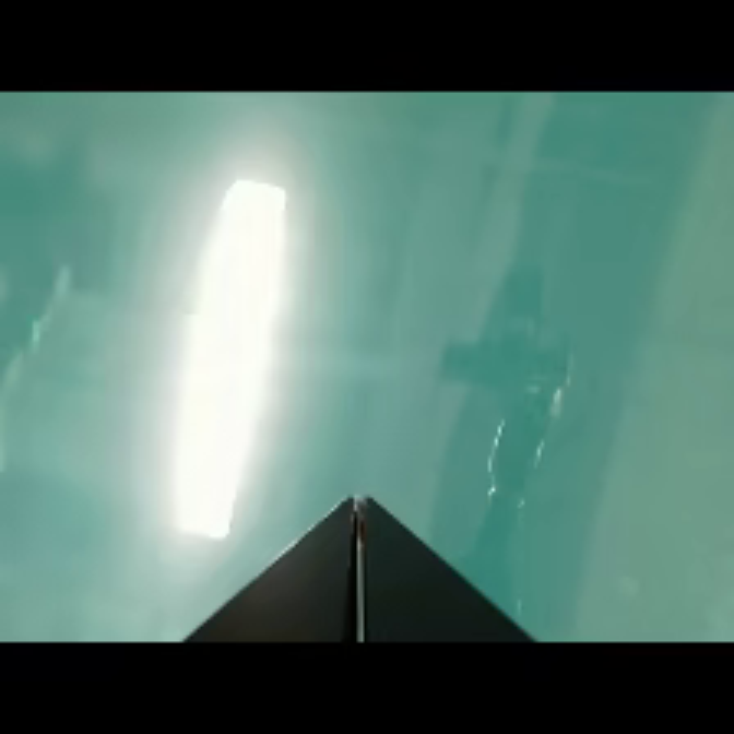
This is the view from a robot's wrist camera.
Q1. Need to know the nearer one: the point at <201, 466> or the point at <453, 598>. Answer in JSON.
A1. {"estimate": "point at <453, 598>"}

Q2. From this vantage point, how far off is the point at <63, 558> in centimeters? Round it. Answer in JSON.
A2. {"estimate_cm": 46}

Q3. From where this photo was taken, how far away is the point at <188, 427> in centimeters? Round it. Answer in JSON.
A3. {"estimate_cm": 44}

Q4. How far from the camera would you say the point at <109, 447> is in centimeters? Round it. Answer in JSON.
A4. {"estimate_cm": 45}

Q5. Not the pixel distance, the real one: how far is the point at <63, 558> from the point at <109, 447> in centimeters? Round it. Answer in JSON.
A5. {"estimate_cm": 8}

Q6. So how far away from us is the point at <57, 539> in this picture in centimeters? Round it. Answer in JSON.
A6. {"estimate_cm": 46}

